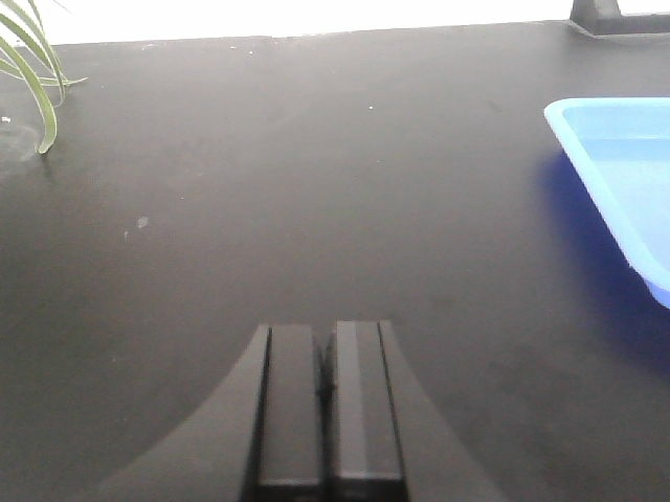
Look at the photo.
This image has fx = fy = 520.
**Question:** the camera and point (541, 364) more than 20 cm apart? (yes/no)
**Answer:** Yes.

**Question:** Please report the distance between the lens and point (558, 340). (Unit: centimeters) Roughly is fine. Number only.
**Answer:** 28

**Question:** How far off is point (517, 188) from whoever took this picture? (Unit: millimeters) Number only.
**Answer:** 403

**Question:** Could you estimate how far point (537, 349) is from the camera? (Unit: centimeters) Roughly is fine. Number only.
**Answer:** 28

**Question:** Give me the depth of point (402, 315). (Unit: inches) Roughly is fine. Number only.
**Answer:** 12

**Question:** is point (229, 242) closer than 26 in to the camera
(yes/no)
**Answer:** Yes.

